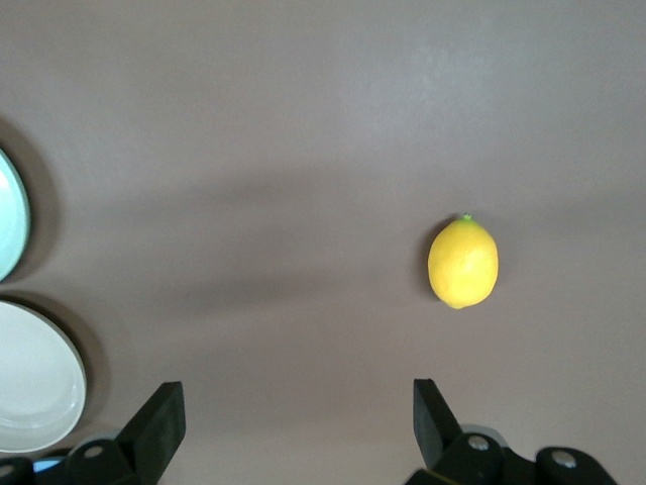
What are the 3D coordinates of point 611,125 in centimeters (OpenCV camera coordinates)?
(27.1, -11.2, 36.7)

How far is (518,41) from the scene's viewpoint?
1.149ft

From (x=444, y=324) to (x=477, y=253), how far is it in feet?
0.357

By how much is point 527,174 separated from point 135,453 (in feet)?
1.283

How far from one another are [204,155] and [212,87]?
0.210 ft

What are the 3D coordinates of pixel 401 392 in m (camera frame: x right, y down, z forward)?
(0.087, 0.171, 0.448)

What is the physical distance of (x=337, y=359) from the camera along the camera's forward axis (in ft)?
1.442

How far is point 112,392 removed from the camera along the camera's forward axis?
18.07 inches

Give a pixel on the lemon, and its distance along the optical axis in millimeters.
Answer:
(463, 264), 355 millimeters

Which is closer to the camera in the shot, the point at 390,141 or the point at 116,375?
the point at 390,141

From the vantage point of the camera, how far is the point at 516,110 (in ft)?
1.200

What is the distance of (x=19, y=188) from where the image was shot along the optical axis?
38.7 centimetres

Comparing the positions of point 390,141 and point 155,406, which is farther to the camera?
point 390,141

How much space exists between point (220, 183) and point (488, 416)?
40.0 cm

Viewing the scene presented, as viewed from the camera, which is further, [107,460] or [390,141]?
[390,141]

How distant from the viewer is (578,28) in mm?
346

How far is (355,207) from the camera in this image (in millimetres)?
394

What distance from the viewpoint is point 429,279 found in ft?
1.353
